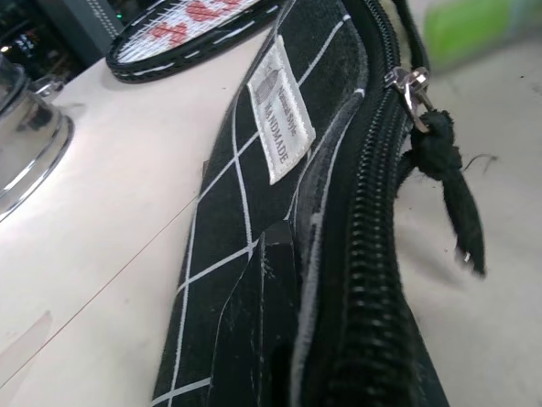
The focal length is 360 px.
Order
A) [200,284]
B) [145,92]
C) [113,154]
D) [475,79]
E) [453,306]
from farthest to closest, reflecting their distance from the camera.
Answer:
[145,92]
[113,154]
[475,79]
[200,284]
[453,306]

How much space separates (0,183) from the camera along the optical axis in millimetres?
289

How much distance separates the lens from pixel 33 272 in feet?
0.744

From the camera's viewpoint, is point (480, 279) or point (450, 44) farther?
point (450, 44)

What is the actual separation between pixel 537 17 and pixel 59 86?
0.389 meters

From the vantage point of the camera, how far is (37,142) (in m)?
0.316

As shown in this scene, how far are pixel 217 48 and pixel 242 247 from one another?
249mm

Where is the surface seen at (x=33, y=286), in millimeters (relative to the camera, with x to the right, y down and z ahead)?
(-145, 51, 216)

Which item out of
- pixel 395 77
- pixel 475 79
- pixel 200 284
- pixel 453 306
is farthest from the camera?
pixel 475 79

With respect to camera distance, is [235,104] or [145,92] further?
[145,92]

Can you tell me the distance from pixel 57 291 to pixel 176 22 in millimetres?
344

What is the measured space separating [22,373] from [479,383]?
195 millimetres

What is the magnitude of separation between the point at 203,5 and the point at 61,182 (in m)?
0.266

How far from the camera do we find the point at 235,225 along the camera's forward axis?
15.4cm

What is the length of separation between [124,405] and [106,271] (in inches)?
3.18

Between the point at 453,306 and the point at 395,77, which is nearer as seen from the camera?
the point at 395,77

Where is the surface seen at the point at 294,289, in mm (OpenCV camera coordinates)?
(4, 16, 69)

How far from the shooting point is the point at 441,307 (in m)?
0.114

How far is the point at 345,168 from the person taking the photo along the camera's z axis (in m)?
0.074

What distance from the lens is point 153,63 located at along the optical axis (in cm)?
34.6

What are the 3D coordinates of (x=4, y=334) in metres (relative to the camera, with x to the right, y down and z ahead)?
(-0.149, 0.073, 0.196)

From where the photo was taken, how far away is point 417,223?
0.452ft

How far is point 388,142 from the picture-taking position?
0.076 metres
